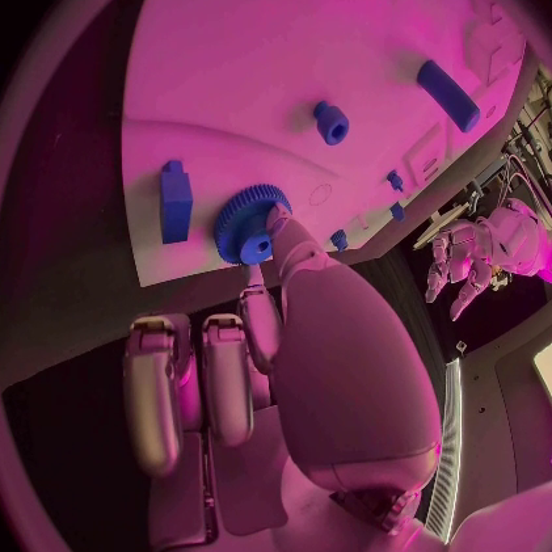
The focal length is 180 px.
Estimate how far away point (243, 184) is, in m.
0.103
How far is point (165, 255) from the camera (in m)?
0.112
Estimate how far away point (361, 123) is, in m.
0.097
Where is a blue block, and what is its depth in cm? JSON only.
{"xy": [176, 199], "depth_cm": 5.9}
